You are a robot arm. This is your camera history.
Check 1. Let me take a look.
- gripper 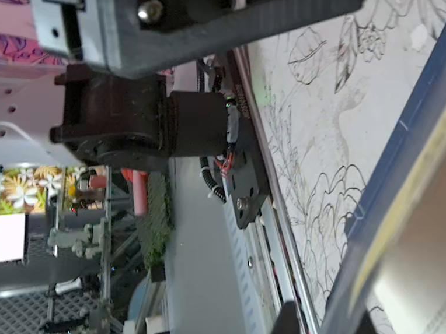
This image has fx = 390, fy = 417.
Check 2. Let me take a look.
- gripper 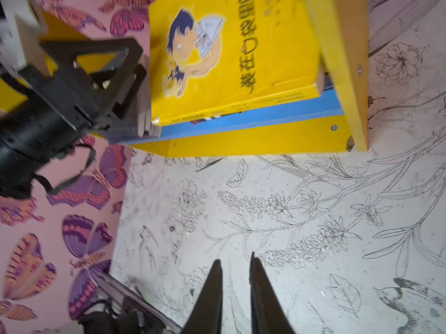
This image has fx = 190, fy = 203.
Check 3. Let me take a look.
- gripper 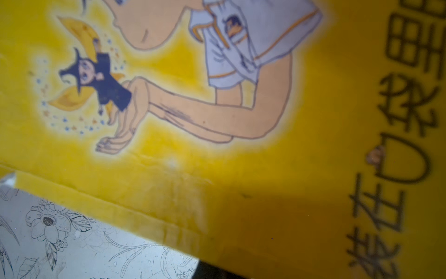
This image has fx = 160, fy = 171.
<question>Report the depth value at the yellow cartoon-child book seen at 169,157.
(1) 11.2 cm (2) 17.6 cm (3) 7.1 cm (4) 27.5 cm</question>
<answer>3</answer>
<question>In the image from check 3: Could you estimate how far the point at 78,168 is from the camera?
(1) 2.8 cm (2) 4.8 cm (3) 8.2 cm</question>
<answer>3</answer>
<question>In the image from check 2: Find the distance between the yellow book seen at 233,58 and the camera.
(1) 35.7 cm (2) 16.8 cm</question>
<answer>2</answer>
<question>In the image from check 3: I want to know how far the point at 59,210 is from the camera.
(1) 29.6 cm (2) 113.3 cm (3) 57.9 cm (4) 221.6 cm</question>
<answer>1</answer>
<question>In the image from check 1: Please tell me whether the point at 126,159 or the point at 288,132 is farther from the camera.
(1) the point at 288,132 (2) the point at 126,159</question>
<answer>2</answer>
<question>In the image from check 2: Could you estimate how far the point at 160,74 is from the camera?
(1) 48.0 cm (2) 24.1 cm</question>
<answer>2</answer>
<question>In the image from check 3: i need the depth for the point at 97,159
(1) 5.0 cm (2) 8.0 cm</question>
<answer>2</answer>
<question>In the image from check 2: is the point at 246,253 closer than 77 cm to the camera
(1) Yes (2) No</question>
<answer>1</answer>
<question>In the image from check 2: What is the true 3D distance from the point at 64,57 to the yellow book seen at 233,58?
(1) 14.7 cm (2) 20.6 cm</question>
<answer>1</answer>
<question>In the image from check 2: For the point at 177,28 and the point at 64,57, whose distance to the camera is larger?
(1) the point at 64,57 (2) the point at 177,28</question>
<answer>2</answer>
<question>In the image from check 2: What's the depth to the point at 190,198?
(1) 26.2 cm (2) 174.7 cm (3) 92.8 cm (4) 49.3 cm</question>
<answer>4</answer>
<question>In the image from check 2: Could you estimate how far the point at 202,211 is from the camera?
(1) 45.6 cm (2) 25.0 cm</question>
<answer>1</answer>
